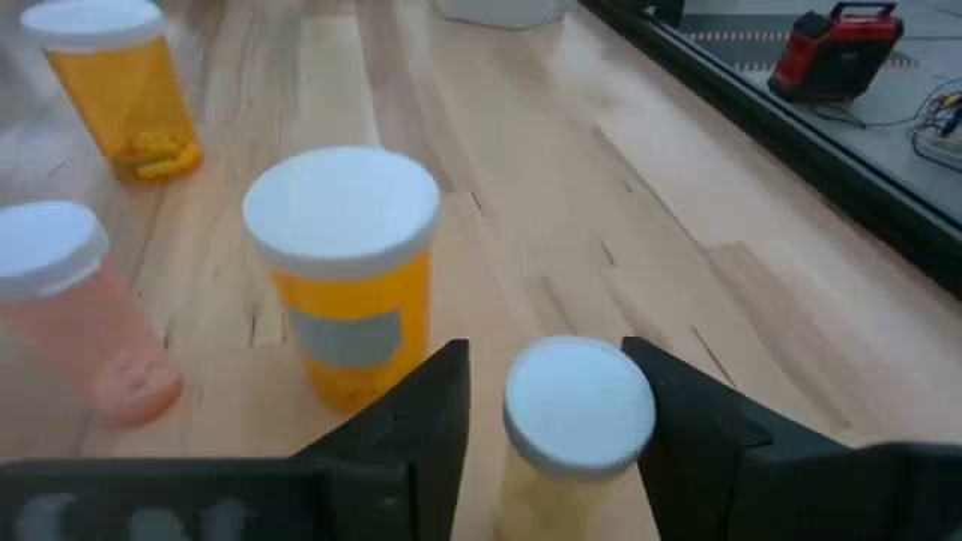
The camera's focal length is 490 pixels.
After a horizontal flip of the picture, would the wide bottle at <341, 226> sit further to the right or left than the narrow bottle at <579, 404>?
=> right
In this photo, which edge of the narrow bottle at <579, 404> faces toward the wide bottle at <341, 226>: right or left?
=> left
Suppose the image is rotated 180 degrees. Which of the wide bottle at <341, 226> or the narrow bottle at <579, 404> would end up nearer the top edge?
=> the narrow bottle
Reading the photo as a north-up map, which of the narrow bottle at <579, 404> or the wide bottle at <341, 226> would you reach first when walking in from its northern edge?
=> the wide bottle
